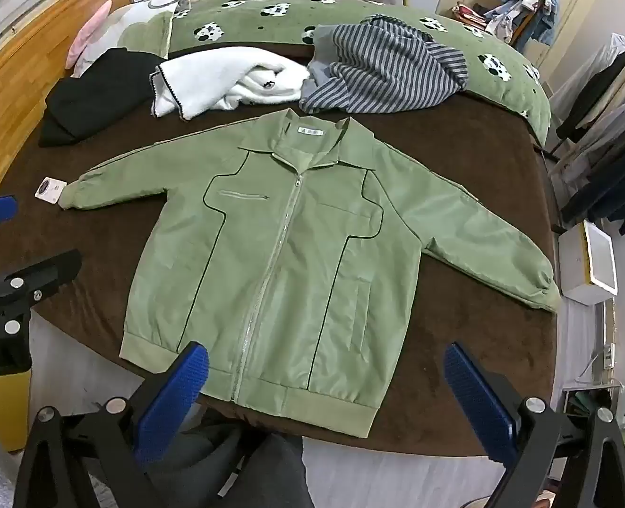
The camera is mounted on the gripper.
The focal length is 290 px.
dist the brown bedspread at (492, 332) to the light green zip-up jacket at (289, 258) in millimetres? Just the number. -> 428
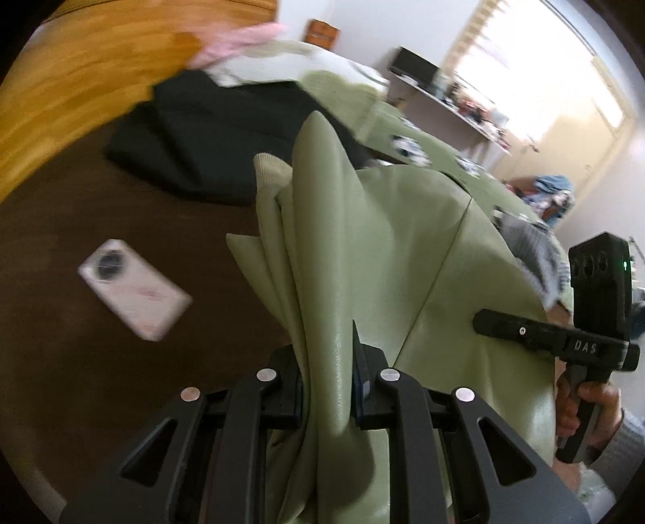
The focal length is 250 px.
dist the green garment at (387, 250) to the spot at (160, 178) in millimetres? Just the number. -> 409
